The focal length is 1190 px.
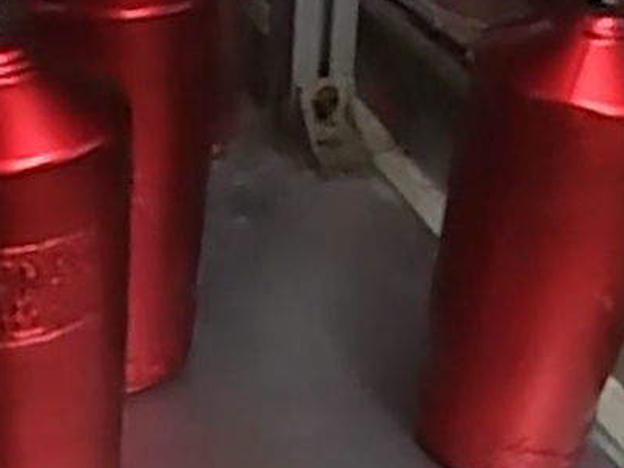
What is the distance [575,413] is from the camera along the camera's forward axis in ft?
1.61

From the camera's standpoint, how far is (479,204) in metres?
0.46

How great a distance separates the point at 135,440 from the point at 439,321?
0.14m

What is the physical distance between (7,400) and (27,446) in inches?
0.79

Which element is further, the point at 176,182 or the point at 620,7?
the point at 176,182

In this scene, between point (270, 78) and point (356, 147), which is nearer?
point (356, 147)

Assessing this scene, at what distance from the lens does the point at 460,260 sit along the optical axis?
47.6 cm

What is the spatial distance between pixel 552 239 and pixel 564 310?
0.117 ft

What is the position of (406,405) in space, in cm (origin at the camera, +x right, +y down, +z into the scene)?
(4.1, 7.3, 51.5)

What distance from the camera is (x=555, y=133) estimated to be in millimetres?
409

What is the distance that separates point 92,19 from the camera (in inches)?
16.43

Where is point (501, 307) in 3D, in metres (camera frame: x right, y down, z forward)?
(0.073, 0.028, 0.461)

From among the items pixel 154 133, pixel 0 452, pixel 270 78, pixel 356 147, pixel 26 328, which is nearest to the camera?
pixel 26 328

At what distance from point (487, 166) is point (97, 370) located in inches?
6.47

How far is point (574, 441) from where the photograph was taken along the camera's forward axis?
0.50m

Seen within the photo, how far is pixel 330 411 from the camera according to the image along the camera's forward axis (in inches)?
20.91

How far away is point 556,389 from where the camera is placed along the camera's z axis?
480mm

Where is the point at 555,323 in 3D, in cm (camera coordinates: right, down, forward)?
(9.4, 3.5, 46.1)

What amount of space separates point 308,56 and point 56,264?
0.43 meters

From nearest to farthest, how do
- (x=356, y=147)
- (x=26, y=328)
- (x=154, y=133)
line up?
1. (x=26, y=328)
2. (x=154, y=133)
3. (x=356, y=147)

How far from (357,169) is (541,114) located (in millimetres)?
318

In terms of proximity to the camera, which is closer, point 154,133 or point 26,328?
point 26,328

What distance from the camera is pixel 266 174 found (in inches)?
28.54
